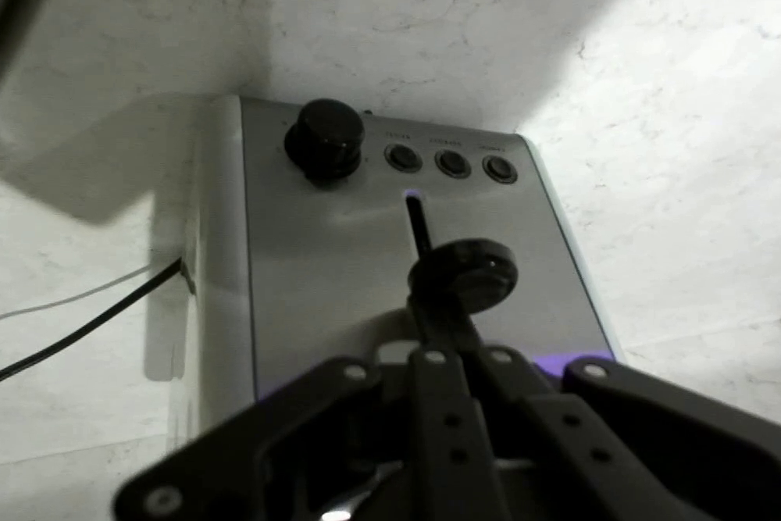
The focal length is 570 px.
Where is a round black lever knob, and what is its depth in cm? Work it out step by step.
Pixel: (466, 269)
Endpoints: (420, 257), (513, 288)
Size in the image = sqrt((513 - 420)^2 + (288 - 257)^2) = 98 px
Real size: about 2.8 cm
Depth = focal length * real size / size in the image = 570 * 2.8 / 98 = 16.3 cm
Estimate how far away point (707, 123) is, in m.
0.300
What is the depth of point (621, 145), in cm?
30.8
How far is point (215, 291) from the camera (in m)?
0.187
